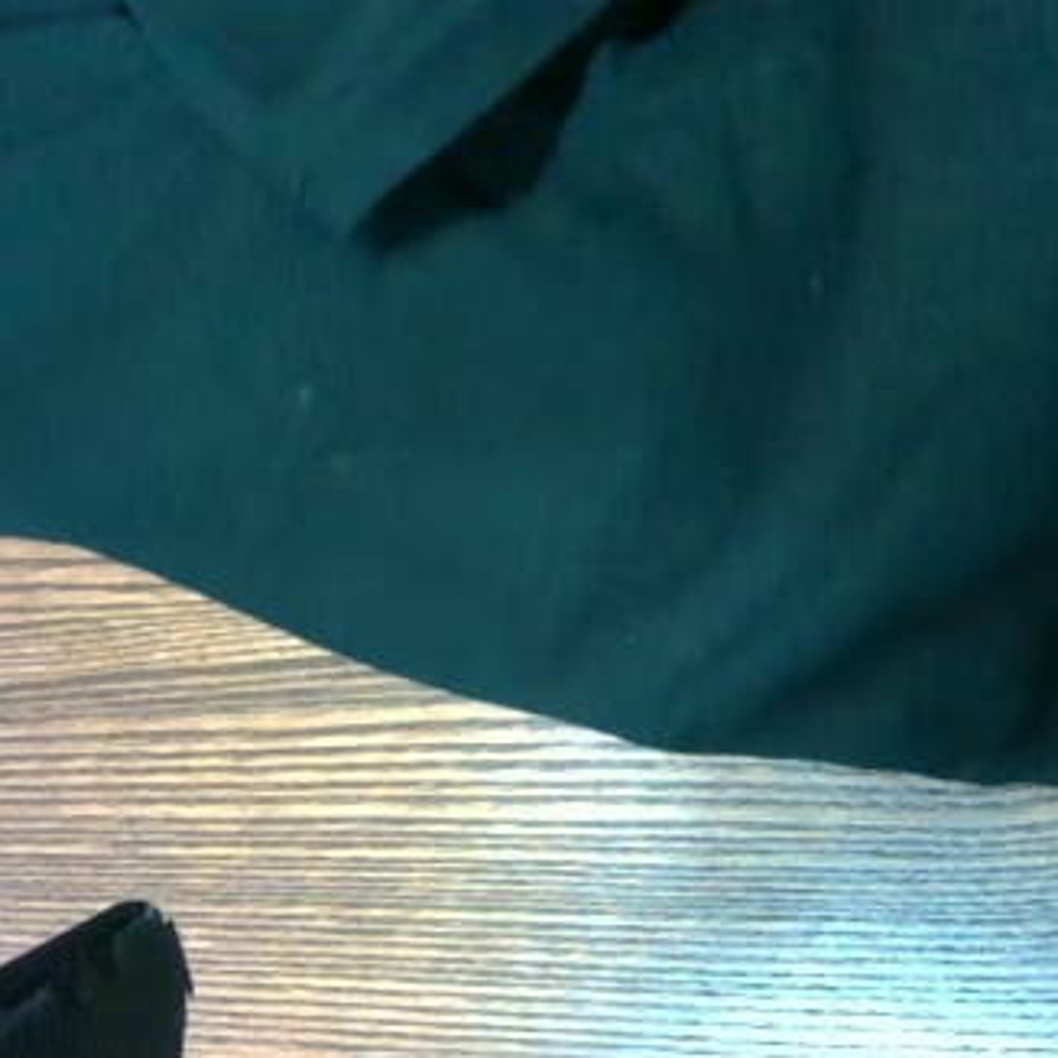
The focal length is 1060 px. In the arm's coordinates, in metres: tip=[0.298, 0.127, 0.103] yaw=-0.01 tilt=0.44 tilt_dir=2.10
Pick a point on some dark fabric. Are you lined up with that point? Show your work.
Dark fabric: at (673, 358)
Spot straight below the gripper: (786, 748)
Error right in the image ~ -0.023 m
Error up in the image ~ 0.070 m
Image right, in the arm's axes = (cos(yaw), sin(yaw)) = (cos(-0.01), sin(-0.01)) = (1.000, -0.010)
Image up, in the arm's axes = (-sin(yaw), cos(yaw)) = (0.010, 1.000)
Move = error right * image right + error up * image up = -0.023 * (1.000, -0.010) + 0.070 * (0.010, 1.000) = (-0.022, 0.070) m
Target = tip + move = (0.298, 0.127) + (-0.022, 0.070) = (0.276, 0.197) m
Distance to move = sqrt((-0.022)**2 + 0.070**2) = 0.073 m
Lined up (within 0.02 m)? 0.073 >= 0.02, so no
